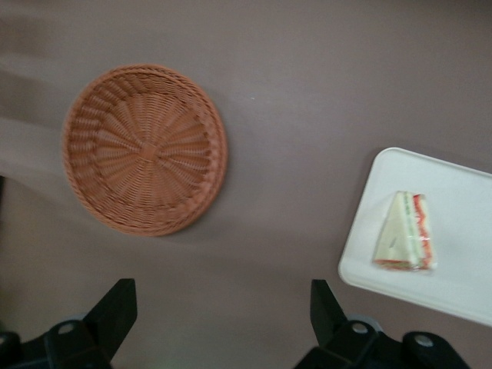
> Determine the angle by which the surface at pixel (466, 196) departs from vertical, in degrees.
89°
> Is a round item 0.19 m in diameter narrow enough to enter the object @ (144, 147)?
Yes
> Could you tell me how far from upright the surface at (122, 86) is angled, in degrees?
30°
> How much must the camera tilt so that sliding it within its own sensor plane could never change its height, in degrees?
7°
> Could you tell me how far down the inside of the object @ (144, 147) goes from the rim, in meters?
0.04 m
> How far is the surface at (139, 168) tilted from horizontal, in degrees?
1°
